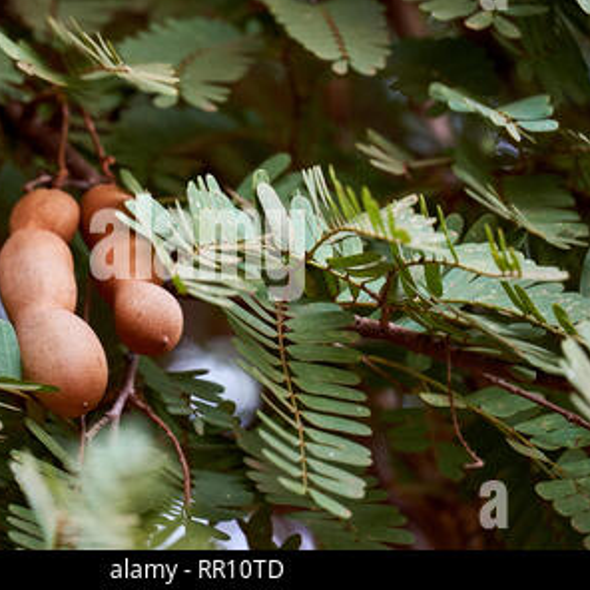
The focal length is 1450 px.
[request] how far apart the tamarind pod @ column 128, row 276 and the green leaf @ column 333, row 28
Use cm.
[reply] Around 17.6cm
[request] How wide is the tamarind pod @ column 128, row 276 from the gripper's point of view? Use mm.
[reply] Around 21mm
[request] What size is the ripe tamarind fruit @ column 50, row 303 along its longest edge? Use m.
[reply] Around 0.077m
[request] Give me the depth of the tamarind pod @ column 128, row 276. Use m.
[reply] Around 0.502m
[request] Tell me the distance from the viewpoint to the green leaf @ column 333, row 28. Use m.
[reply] Around 0.617m
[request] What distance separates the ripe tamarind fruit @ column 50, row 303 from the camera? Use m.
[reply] Around 0.492m
